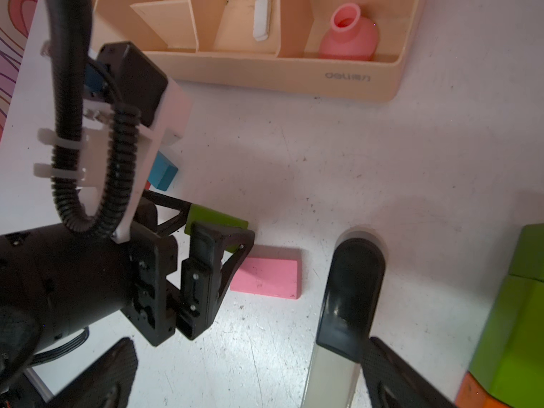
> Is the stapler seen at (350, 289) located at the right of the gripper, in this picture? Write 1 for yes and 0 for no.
1
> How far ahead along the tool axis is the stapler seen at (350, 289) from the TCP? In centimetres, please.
4.0 cm forward.
